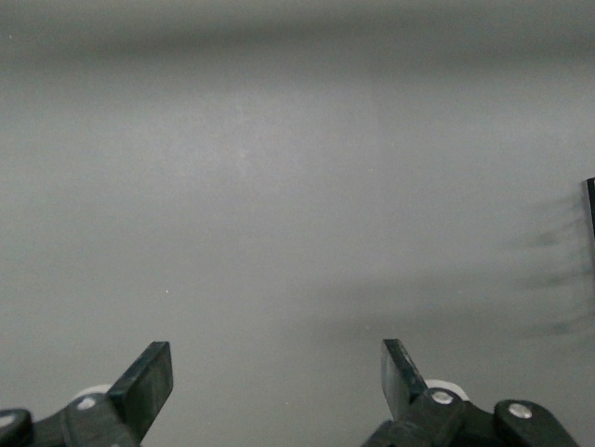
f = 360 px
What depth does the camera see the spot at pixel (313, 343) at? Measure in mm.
574 mm
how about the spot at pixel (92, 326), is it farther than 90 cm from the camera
no
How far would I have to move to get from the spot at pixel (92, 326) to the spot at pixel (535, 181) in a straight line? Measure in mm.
736 mm
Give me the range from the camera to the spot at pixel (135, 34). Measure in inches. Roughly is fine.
21 in
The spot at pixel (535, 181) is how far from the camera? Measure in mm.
551 mm
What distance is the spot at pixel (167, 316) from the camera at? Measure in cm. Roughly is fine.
58 cm
